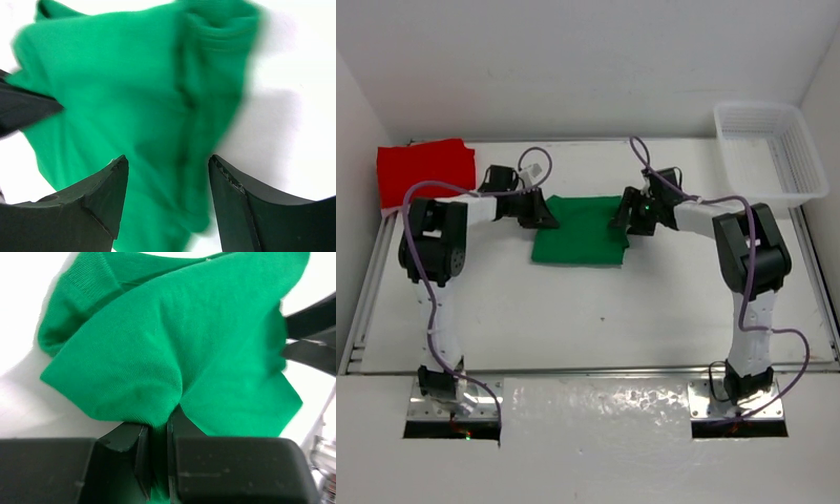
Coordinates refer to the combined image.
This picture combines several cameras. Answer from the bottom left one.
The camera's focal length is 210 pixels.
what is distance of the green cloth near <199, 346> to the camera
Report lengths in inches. around 6 inches
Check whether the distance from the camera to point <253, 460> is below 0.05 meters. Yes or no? yes
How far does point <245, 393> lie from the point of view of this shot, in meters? around 0.21 meters
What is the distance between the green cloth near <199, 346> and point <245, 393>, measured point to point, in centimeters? around 9 centimeters
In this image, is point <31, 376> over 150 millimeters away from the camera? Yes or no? no
